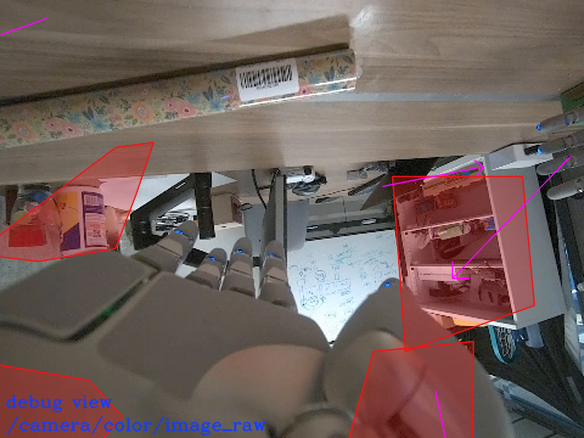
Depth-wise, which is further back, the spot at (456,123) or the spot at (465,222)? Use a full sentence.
Between the spot at (456,123) and the spot at (465,222), the object deeper in the scene is the spot at (465,222).

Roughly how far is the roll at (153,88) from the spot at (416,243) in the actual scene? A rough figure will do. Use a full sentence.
From the roll at (153,88) to the spot at (416,243) it is 2.42 meters.

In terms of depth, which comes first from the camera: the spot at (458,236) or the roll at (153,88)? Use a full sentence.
When the spot at (458,236) and the roll at (153,88) are compared by distance to the camera, the closer is the roll at (153,88).

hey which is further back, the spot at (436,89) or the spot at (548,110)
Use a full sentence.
Of the spot at (436,89) and the spot at (548,110), the one farther from the camera is the spot at (548,110).

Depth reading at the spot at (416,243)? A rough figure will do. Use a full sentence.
Measured from the camera, the spot at (416,243) is 2.33 meters away.

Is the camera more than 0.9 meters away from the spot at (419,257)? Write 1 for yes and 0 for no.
1

